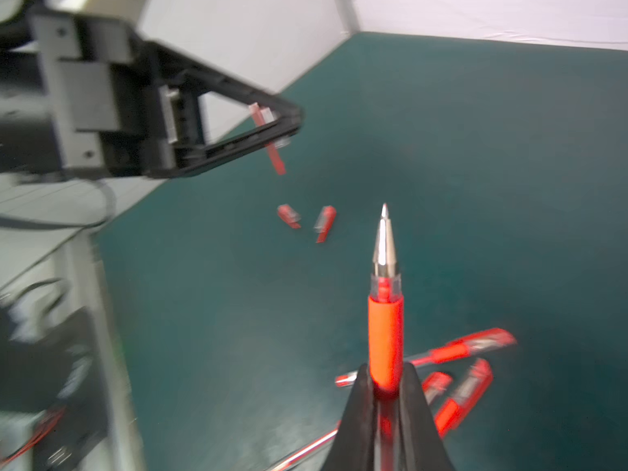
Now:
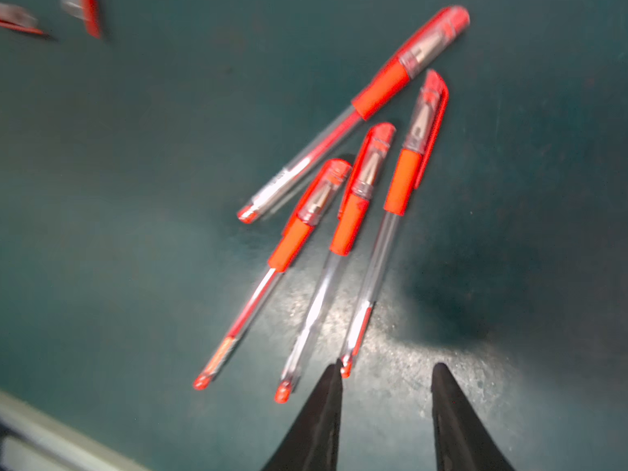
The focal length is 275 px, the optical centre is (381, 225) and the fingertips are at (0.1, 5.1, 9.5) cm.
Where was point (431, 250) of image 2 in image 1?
out of view
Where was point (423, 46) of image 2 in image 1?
[481, 342]
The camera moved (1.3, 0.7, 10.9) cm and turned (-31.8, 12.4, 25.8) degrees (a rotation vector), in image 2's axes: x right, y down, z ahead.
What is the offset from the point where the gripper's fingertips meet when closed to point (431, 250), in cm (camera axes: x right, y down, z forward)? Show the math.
Match in image 1: out of view, so can't triangulate
Depth ≈ 14.0 cm
Right of the camera = (x − centre x) × depth / focal length = (431 − 381) × 14.0 / 275 = 2.5 cm
Down from the camera = (y − centre y) × depth / focal length = (250 − 225) × 14.0 / 275 = 1.3 cm
Offset = (right, down, depth) − fingertips = (2.5, 1.3, 14.0) − (0.1, 5.1, 9.5) = (2.4, -3.8, 4.5) cm
Would the fingertips close on that exact spot? no
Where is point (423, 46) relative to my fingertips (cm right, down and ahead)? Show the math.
Match in image 1: (481, 342)
Lens distortion: small, but non-square pixels can throw off triangulation
Depth ≈ 13.2 cm
Right of the camera ≈ 2.0 cm
Down from the camera ≈ -8.0 cm
Offset = (right, down, depth) − fingertips = (2.0, -8.0, 13.2) − (0.1, 5.1, 9.5) = (1.9, -13.1, 3.7) cm
Would the fingertips close on that exact spot? no
